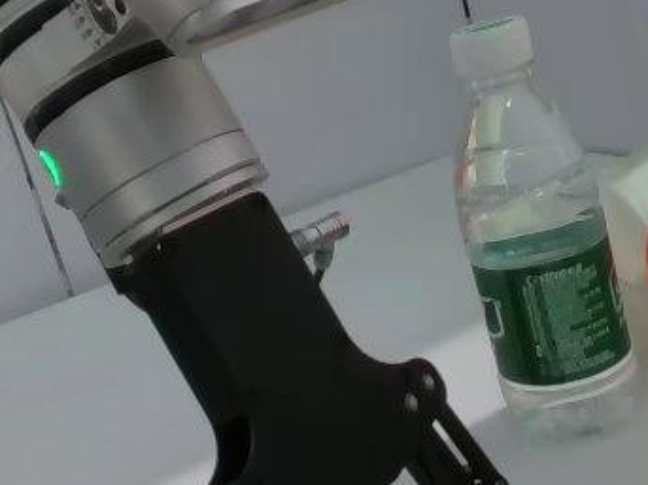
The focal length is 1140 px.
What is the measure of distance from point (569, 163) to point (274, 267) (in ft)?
0.60

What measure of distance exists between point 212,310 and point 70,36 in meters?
0.08

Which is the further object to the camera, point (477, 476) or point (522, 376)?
point (522, 376)

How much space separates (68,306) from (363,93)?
305mm

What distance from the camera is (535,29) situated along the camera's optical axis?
3.002 ft

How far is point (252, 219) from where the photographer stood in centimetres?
32.1

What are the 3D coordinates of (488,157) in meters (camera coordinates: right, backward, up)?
(0.067, -0.461, 0.035)

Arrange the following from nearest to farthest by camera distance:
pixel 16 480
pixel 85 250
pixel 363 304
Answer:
pixel 16 480 → pixel 363 304 → pixel 85 250

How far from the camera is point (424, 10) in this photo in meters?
0.99

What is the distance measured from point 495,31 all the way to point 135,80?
0.595 feet

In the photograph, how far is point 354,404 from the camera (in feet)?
1.05

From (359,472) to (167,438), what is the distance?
30.9cm

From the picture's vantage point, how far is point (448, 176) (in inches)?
37.65

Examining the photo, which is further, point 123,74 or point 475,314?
point 475,314

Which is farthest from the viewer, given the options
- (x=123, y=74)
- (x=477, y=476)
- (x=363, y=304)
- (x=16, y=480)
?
(x=363, y=304)

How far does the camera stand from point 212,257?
0.31 metres

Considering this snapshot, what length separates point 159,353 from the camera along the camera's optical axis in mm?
734

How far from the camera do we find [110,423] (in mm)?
647

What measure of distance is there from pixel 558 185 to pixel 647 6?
1.235 feet

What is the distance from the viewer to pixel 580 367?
0.47 m

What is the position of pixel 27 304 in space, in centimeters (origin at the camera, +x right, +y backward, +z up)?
(-23.2, -91.5, -4.9)

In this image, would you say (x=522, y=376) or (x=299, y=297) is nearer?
(x=299, y=297)

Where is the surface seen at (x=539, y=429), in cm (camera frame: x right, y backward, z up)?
(9.2, -49.0, -8.0)
